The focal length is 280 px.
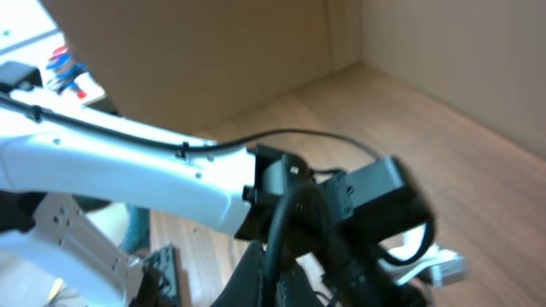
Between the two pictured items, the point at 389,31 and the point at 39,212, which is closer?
the point at 39,212

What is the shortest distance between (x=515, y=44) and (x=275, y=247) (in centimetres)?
63.5

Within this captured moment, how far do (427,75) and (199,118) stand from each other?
671 mm

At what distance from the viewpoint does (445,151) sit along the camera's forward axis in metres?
0.597

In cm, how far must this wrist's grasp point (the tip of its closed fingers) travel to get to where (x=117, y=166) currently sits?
13.7

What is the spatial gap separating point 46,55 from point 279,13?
1.822 meters

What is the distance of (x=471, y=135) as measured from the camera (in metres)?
0.609

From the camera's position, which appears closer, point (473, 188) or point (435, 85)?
point (473, 188)

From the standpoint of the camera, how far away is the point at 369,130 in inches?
27.70

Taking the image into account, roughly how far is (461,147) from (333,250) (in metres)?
0.509

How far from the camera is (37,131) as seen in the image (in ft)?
0.557

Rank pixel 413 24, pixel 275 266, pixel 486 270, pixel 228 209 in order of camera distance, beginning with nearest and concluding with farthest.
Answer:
pixel 275 266 → pixel 228 209 → pixel 486 270 → pixel 413 24

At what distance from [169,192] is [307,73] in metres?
0.811

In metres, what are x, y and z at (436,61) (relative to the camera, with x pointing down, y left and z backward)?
(-0.222, -0.406, -0.671)

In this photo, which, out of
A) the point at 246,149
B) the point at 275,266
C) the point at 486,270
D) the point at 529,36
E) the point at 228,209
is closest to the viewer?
the point at 275,266

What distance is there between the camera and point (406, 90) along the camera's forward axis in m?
0.776

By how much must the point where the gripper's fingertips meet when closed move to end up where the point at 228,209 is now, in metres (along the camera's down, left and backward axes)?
(0.007, 0.031, -0.108)

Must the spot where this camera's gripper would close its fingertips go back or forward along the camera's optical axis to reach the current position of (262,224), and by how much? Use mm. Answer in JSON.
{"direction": "forward", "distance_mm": 117}

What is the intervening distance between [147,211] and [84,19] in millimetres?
499

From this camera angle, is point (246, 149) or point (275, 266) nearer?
point (275, 266)

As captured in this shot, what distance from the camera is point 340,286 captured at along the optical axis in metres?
0.260

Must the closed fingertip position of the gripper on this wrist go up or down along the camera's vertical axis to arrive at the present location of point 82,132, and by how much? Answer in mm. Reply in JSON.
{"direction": "up", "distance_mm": 48}

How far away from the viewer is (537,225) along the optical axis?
0.447 metres

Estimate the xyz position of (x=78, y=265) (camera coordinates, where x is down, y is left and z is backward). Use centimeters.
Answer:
(11.7, 19.9, -28.3)

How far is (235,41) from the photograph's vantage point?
0.791 meters

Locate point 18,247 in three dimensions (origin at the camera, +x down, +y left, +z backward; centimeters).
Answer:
(8.4, 22.1, -24.1)

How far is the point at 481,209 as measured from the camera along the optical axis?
48.9 centimetres
